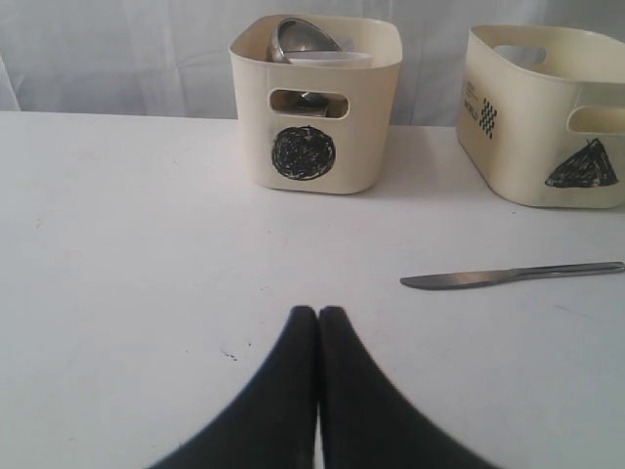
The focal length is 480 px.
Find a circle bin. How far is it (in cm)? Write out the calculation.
Position in the image: (328, 153)
Edges: (236, 98), (390, 108)
Size in pixels = √((390 − 236)² + (108 − 98)²) = 154 px
Physical size ≈ 18.6 cm
Distance = focal length × physical size ÷ size in pixels = 480 × 18.6 ÷ 154 = 58.0 cm
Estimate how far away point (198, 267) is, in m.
0.465
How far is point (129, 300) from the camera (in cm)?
42.1
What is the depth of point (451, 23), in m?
0.809
